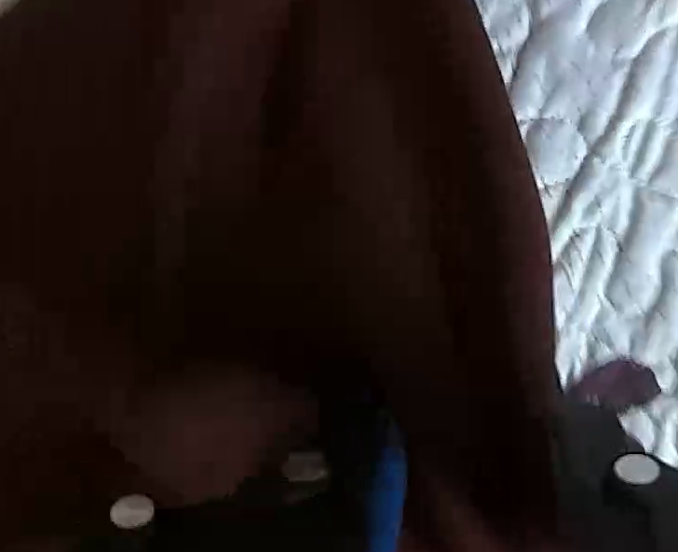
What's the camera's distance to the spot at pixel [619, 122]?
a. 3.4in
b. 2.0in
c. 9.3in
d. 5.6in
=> d
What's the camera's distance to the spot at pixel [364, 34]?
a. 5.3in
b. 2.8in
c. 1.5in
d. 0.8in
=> a
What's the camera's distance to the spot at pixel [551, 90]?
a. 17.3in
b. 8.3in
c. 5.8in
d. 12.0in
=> c
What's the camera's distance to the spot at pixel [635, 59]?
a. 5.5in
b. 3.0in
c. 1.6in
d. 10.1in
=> a
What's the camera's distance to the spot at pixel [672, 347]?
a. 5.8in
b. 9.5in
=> a
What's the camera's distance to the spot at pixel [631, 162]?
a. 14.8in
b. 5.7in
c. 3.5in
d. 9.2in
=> b
